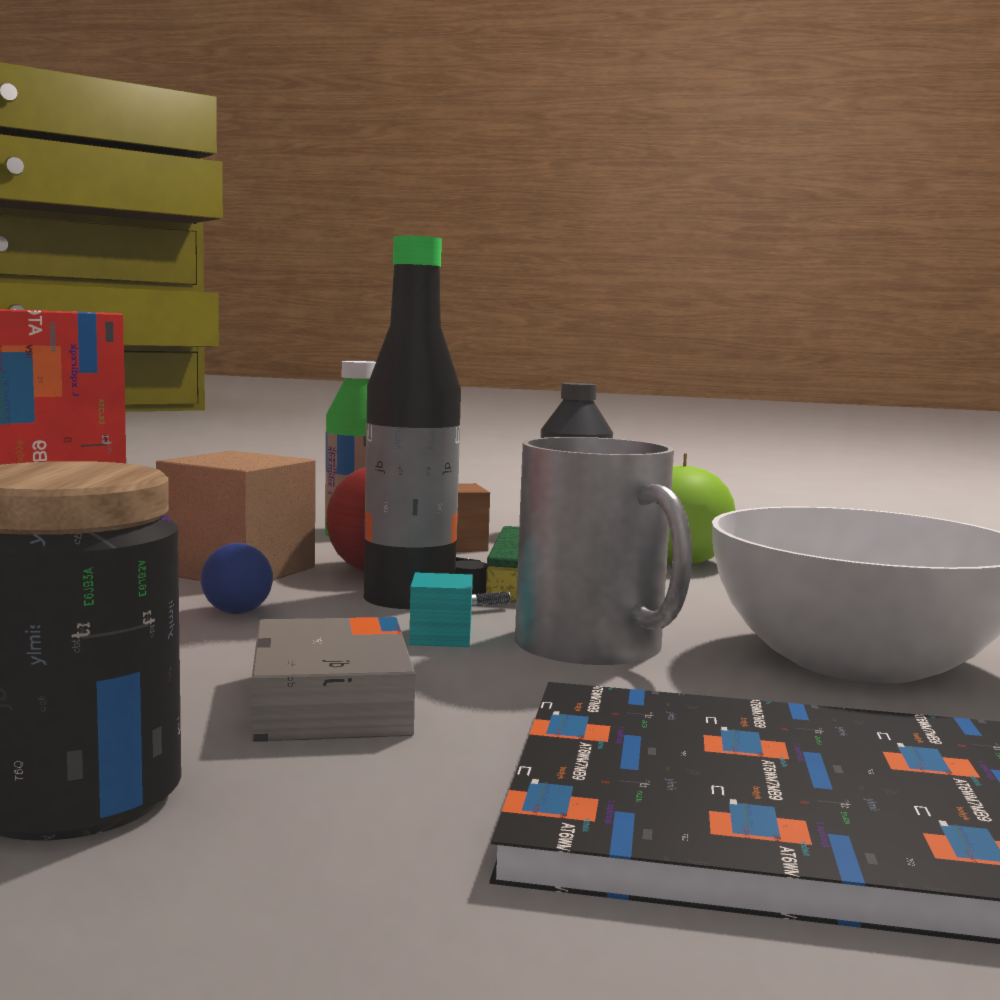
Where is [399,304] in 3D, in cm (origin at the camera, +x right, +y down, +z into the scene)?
(-6.2, -12.1, 65.7)

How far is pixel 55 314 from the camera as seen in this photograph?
1.906 feet

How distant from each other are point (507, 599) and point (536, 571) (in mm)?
98

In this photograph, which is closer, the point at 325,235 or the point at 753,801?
the point at 753,801

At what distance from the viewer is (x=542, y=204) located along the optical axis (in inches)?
114.32

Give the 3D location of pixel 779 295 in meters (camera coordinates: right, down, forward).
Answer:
(0.748, -0.547, 2.839)

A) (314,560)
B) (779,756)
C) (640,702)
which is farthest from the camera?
(314,560)

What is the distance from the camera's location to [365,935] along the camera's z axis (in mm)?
314

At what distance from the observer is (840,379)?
2847 mm

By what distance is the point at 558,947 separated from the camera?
12.28 inches

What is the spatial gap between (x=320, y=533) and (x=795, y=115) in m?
2.322

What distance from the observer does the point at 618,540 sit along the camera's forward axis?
1.849ft

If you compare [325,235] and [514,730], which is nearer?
[514,730]

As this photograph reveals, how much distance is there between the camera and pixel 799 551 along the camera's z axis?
26.09 inches

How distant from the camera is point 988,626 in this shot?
524mm

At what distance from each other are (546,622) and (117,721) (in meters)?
0.268

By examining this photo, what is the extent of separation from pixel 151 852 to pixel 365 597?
0.336 metres
